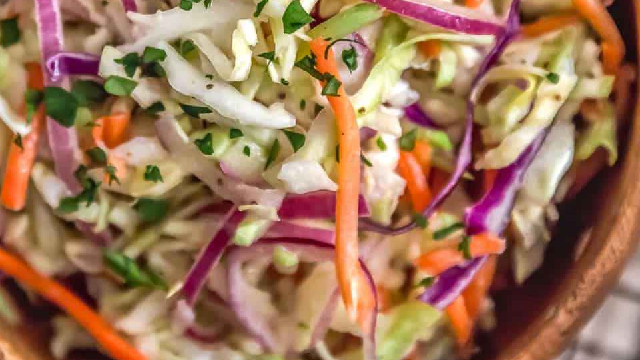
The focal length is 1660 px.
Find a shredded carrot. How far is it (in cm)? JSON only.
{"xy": [345, 195], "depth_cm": 34.5}
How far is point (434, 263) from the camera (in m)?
0.370
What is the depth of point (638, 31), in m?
0.368
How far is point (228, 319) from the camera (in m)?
0.388
